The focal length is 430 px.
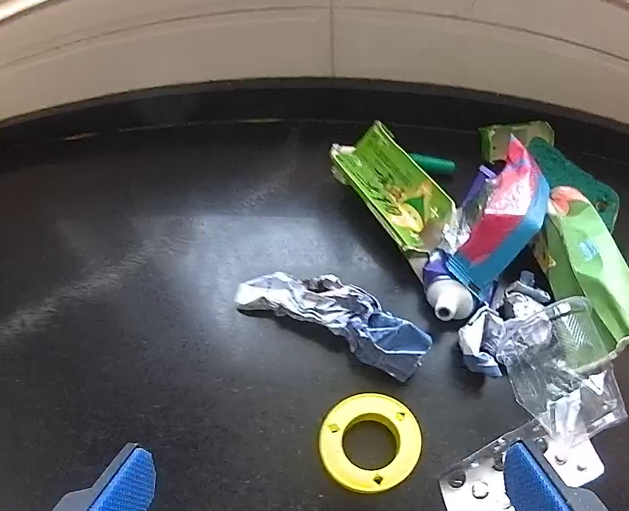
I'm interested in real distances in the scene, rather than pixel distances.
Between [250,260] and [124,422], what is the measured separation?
12.3cm

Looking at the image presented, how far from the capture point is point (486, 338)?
0.687 ft

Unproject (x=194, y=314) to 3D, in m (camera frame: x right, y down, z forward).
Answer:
(-0.071, 0.034, 0.246)

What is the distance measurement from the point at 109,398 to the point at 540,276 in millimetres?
262

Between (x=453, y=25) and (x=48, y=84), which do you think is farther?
(x=48, y=84)

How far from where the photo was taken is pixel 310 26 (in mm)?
278

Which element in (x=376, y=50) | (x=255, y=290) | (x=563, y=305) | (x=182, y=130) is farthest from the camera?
(x=182, y=130)

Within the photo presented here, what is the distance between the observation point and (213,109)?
33.9 cm

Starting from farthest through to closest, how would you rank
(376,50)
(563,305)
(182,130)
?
(182,130)
(376,50)
(563,305)

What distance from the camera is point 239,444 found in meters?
0.200

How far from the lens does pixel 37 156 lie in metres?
0.359

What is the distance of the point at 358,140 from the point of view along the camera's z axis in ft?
1.067

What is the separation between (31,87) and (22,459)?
32.4 cm

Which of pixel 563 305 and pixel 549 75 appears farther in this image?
pixel 549 75

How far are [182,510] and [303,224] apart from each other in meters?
0.186

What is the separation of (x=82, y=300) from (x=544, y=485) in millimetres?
276

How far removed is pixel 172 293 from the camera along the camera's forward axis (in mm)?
255

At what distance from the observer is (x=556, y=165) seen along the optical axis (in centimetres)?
26.6

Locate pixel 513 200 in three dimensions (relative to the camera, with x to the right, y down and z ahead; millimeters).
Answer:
(104, -32, 209)

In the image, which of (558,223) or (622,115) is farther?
(622,115)

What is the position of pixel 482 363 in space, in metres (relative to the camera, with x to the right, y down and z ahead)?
(0.085, 0.053, 0.201)

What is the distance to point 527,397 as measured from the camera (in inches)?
7.50

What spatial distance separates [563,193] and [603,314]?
3.06 inches
